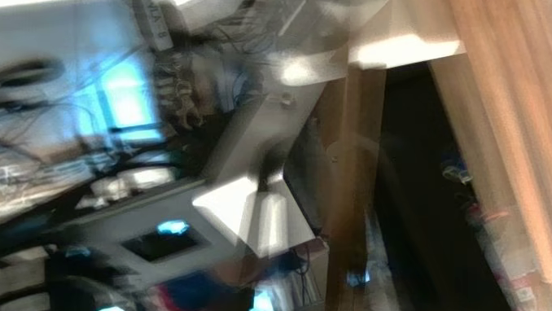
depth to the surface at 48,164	1.7 m.
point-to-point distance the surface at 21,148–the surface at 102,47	0.6 m.
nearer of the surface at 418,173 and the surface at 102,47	The surface at 418,173.
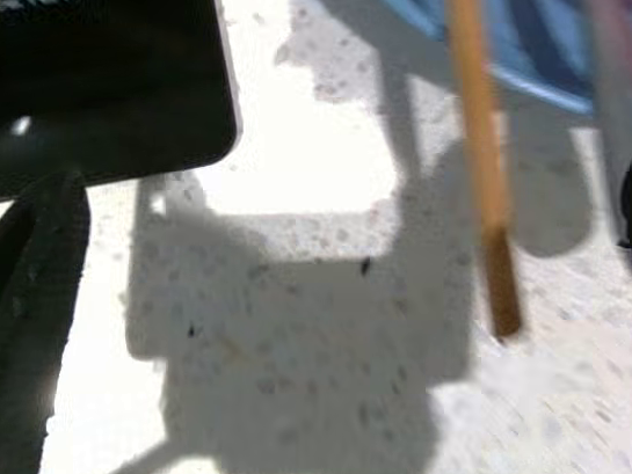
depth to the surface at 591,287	0.2 m.
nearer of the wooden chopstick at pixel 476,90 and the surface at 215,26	The wooden chopstick at pixel 476,90.
